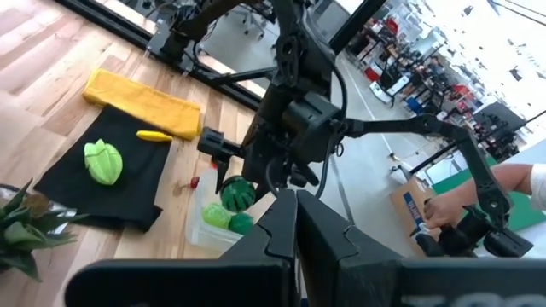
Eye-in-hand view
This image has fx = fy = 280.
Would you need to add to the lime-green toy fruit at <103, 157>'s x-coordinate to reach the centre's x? yes
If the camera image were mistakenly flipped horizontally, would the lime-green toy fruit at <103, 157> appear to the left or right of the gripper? right
